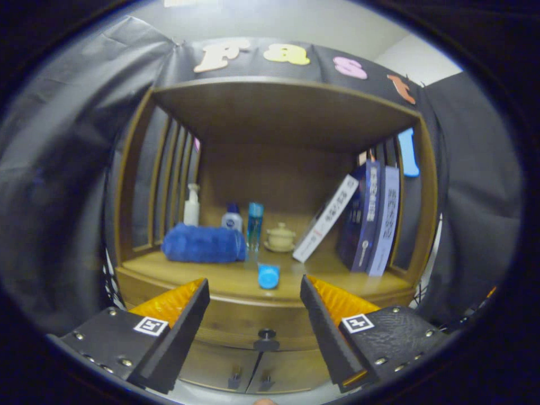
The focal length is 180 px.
Which is nearer in depth, the small blue cylinder near (268, 276) or the rolled blue towel near (203, 243)?
small blue cylinder

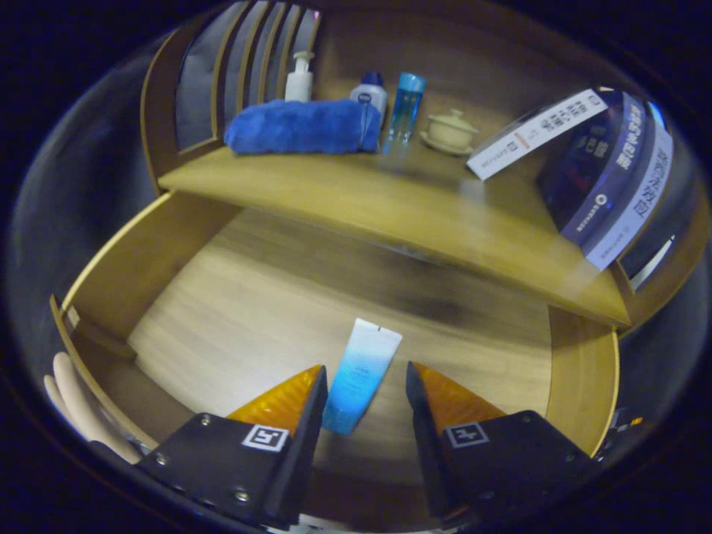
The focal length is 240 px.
Which is nearer in depth, the tube near (360, 374) or the lidded cream cup near (451, 131)?
tube

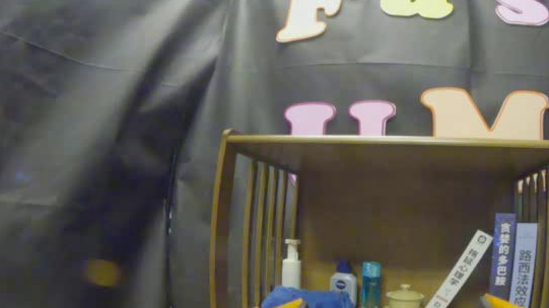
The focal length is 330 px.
Which is nearer in depth, the lidded cup near (406, 298) or the top shelf near (399, 148)?
top shelf

